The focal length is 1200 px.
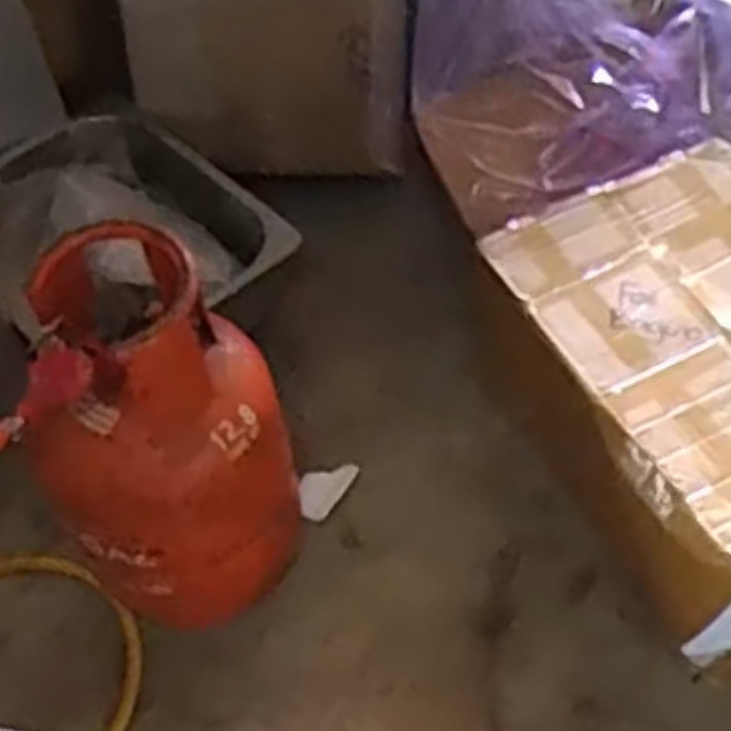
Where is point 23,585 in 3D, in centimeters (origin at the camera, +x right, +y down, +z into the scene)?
(-43.4, 27.9, 152.2)

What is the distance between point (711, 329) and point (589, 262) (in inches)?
7.09

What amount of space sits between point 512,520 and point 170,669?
490 mm

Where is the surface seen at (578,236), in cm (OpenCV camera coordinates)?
(28.2, -16.9, 158.2)

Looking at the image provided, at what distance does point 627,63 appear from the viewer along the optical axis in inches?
68.78

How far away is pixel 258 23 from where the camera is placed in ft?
6.324

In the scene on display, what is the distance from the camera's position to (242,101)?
1.985 m

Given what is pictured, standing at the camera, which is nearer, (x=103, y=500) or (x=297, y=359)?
(x=103, y=500)

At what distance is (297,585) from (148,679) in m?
0.226

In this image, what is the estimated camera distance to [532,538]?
62.47 inches

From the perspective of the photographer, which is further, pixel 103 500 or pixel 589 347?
pixel 589 347

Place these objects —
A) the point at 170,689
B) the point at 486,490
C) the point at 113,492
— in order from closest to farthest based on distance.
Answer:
the point at 113,492 → the point at 170,689 → the point at 486,490

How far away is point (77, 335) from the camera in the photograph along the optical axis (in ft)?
4.131

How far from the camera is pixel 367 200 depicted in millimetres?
1974

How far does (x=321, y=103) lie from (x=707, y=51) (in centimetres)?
60.6

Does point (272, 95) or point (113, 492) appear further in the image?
point (272, 95)

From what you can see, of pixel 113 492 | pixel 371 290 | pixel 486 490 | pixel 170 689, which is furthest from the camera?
pixel 371 290

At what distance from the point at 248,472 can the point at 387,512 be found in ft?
1.275

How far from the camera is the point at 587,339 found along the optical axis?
1498mm

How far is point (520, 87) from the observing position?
1.692m

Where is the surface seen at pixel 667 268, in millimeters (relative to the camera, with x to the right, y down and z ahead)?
(397, -126, 1568)

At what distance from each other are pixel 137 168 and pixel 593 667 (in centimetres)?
109.4

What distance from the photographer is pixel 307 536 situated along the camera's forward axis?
64.07 inches
